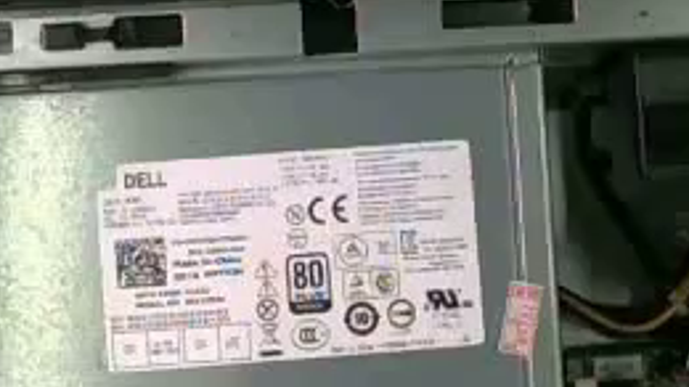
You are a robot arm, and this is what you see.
<question>Okay, and how long is the white sticker at x=332, y=250?</question>
<answer>7.7cm</answer>
<question>I'm wondering how far the grey power supply box at x=263, y=261 is from the white sticker at x=332, y=250.</question>
<answer>1.4cm</answer>
<question>How wide does the white sticker at x=332, y=250 measure?</question>
<answer>4.2cm</answer>
<question>Let me know the depth of the white sticker at x=332, y=250.</question>
<answer>21.6cm</answer>
